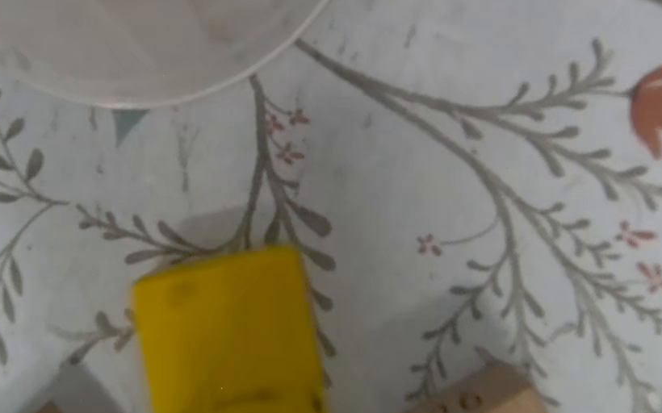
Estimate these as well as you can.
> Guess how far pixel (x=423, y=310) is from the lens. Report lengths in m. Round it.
0.10
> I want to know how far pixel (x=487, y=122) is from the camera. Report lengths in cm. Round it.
10
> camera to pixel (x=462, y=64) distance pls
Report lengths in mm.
103
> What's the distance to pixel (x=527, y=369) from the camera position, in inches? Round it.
4
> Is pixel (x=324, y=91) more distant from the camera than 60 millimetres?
Yes.
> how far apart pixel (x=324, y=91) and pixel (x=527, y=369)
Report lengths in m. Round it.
0.06
